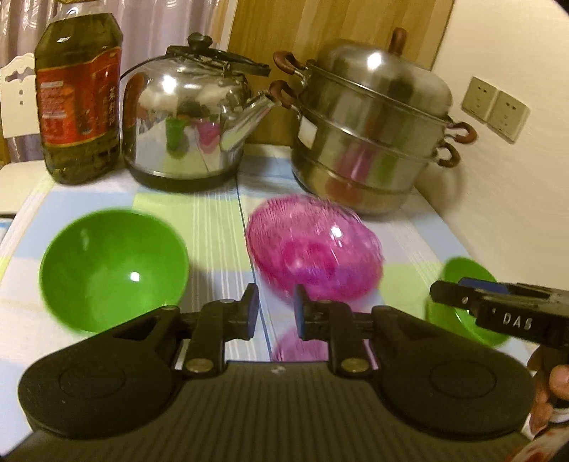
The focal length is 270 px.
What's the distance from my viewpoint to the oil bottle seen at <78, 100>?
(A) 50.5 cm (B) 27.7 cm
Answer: B
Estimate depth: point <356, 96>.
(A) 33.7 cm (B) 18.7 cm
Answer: A
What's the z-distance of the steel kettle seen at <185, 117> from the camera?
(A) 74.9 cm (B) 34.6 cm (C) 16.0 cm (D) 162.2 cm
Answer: B
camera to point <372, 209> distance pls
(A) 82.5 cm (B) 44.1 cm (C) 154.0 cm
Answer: B
